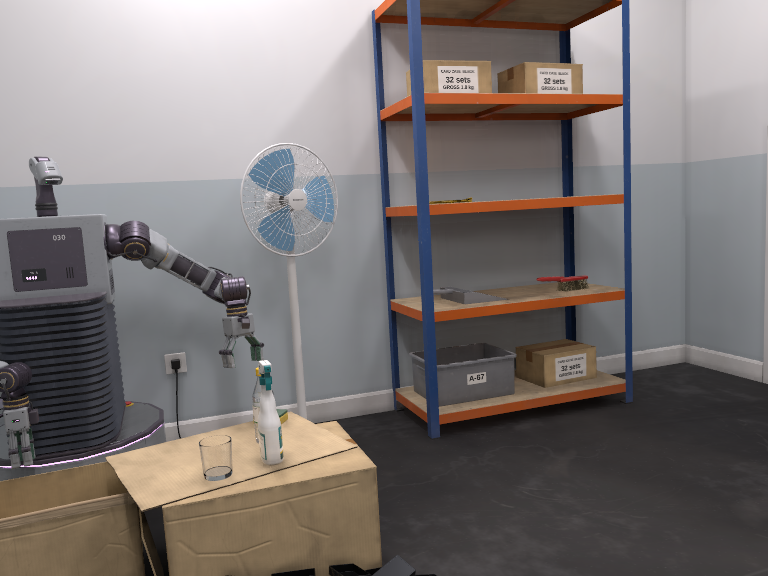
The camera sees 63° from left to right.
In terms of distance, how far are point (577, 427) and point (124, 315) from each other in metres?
1.91

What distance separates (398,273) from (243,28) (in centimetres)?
123.6

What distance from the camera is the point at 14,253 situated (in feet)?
6.43

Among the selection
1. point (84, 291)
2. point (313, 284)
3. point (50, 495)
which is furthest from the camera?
point (313, 284)

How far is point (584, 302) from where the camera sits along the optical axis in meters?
2.75

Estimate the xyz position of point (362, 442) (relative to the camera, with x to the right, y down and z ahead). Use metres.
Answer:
(-0.088, 0.631, 2.581)

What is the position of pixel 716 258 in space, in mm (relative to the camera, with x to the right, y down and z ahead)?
(1729, -153, 3287)

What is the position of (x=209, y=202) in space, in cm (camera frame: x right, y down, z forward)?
(-72.5, -35.5, 262.6)

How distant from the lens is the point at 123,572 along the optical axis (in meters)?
1.65

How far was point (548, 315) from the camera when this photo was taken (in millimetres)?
3226

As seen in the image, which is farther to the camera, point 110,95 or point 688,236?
point 688,236

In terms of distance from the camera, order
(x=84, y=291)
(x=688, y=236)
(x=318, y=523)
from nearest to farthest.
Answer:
(x=318, y=523) < (x=84, y=291) < (x=688, y=236)

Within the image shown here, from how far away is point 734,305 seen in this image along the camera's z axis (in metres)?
3.21

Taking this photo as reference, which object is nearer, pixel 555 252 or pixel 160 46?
pixel 160 46

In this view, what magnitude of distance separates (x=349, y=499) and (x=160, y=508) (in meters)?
0.83

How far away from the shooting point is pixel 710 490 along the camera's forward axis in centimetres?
199.6

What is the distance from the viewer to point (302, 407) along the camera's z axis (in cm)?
246.2

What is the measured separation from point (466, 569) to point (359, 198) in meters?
1.68

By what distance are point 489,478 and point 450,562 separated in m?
0.54

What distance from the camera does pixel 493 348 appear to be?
2.94 m

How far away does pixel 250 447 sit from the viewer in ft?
5.89

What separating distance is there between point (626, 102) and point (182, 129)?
1.87 m

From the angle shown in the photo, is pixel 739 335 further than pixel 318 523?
Yes
